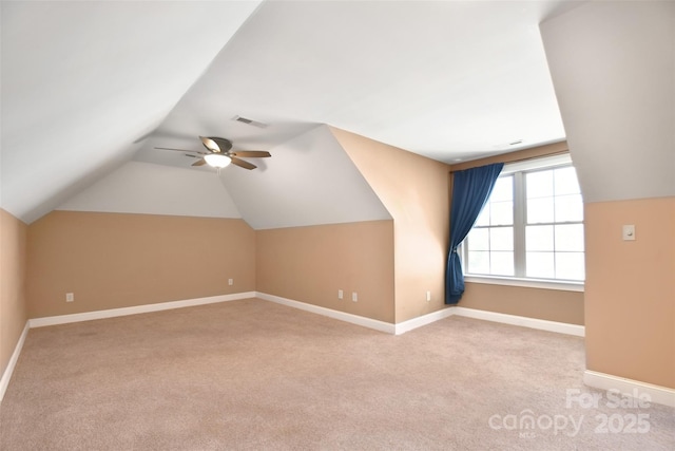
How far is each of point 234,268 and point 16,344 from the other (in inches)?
132

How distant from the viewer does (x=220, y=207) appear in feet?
19.9

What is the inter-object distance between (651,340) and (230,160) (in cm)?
413

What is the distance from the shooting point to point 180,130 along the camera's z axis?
3490mm

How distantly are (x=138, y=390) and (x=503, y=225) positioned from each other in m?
4.70

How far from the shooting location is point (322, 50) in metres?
2.00

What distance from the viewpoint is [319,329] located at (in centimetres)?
421

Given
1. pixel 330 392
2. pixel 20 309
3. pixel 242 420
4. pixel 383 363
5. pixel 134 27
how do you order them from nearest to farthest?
pixel 134 27 < pixel 242 420 < pixel 330 392 < pixel 383 363 < pixel 20 309

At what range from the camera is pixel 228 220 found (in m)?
6.32

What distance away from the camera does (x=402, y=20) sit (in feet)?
5.67

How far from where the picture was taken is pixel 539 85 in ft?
8.13

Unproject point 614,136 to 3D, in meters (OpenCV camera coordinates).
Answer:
(1.96, -0.63, 2.22)

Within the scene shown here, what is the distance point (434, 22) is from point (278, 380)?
283 cm

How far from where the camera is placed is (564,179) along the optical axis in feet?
13.3

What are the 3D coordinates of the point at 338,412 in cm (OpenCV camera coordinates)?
(0, 130, 219)

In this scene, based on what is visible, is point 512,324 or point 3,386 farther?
point 512,324

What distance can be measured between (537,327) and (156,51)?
4871mm

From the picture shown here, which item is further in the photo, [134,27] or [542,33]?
[542,33]

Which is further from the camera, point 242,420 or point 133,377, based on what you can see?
point 133,377

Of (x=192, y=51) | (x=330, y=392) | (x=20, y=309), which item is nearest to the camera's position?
(x=192, y=51)

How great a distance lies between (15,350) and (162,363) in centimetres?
158

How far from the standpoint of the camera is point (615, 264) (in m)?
2.47

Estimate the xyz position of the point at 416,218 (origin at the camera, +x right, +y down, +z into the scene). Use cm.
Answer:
(110, -10, 437)
